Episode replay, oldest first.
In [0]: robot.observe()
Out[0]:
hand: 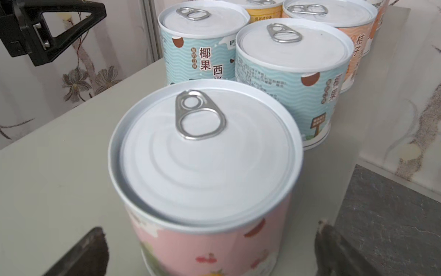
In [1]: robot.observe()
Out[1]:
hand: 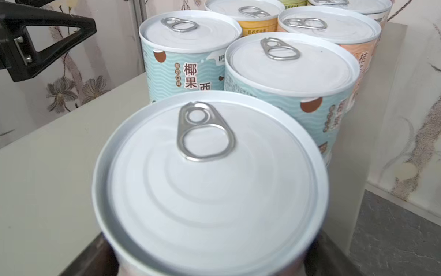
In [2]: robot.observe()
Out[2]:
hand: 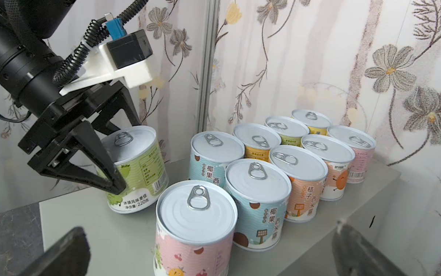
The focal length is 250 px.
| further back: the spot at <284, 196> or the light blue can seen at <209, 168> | The light blue can seen at <209, 168> |
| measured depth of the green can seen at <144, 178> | 0.276 m |
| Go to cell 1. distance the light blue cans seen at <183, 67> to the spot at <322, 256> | 0.118 m |
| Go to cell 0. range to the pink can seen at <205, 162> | 0.094 m |
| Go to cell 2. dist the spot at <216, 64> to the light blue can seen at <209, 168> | 0.708 m |
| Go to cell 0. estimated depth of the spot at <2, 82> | 0.573 m |
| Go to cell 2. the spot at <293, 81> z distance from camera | 0.715 m |
